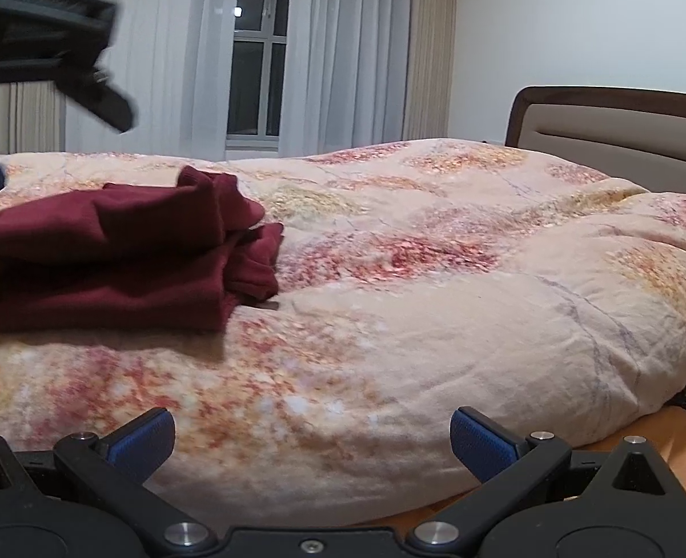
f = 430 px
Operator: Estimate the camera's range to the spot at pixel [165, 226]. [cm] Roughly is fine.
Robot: roughly 21 centimetres
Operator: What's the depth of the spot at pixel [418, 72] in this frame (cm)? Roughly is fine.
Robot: roughly 281 centimetres
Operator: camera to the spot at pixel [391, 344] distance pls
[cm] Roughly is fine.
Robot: roughly 22 centimetres
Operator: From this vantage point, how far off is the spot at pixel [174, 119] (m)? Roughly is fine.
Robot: roughly 2.51 metres
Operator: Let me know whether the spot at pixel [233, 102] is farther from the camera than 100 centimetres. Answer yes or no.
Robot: yes
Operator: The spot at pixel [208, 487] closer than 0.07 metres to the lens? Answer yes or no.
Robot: no
